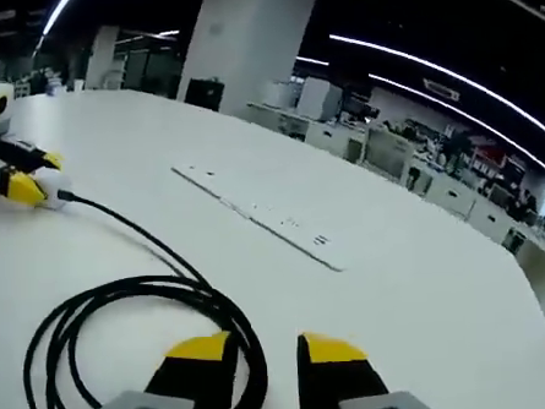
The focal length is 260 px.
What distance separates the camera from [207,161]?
0.47 metres

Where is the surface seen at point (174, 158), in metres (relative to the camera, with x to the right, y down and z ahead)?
(-0.178, -0.087, 0.446)

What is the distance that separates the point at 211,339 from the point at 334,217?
325 mm

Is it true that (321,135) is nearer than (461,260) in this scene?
No

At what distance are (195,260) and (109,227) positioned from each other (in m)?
0.10

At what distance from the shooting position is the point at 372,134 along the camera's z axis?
1.78m

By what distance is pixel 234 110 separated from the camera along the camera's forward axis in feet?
9.60

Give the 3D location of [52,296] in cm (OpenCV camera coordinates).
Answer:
(-16.0, 6.4, 12.8)

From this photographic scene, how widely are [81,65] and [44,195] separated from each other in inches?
259.18

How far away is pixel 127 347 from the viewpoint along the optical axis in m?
0.12

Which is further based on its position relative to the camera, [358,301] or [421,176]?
[421,176]

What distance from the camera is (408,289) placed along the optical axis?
26.2 cm

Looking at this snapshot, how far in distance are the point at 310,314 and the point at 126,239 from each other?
179 millimetres

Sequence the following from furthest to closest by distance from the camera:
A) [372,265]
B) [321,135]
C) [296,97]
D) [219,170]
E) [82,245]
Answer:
[296,97] > [321,135] > [219,170] > [372,265] > [82,245]

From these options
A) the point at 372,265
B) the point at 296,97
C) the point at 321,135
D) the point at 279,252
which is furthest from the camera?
the point at 296,97

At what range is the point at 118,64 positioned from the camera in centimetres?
476.0

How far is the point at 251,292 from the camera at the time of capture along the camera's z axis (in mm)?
203

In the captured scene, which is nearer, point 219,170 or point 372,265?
point 372,265

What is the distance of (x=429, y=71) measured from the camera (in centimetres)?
414.2

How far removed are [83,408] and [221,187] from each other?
326 millimetres

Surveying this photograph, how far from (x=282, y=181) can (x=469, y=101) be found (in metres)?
5.87

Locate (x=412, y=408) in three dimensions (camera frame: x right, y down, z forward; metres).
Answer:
(0.041, 0.056, 0.048)

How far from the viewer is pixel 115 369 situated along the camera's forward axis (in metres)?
0.11
